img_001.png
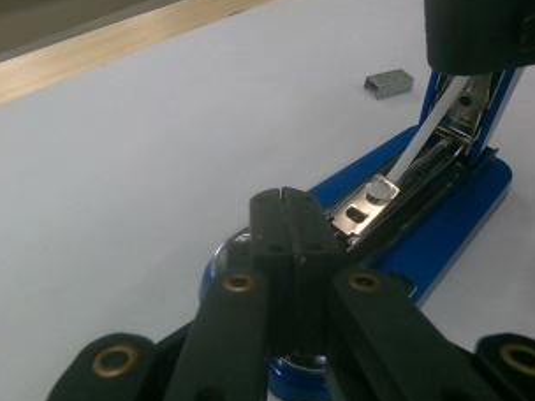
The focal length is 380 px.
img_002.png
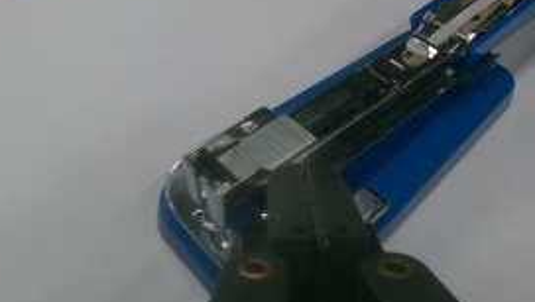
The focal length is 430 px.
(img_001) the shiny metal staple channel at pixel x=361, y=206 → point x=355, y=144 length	9.2cm.
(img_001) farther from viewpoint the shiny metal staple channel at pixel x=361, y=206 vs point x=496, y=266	Point x=496, y=266.
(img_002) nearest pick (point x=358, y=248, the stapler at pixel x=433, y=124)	Point x=358, y=248.
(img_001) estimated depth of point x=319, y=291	7.8cm.
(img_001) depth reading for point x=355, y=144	19.0cm.
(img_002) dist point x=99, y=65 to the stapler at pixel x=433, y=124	13.6cm.
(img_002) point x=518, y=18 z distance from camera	15.2cm.
